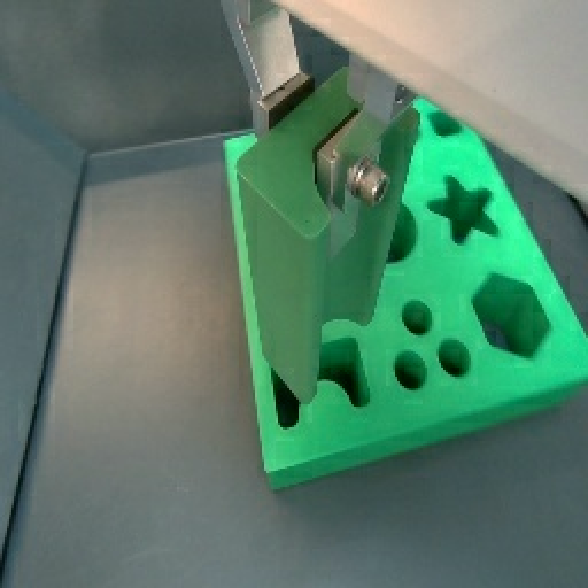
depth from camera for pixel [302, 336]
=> Maybe 14.6cm.
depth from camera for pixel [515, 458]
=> Maybe 26.0cm.
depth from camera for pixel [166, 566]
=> Maybe 23.9cm.
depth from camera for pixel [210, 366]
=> Maybe 29.6cm.
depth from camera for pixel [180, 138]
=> Maybe 40.9cm.
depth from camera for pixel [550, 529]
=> Maybe 24.1cm.
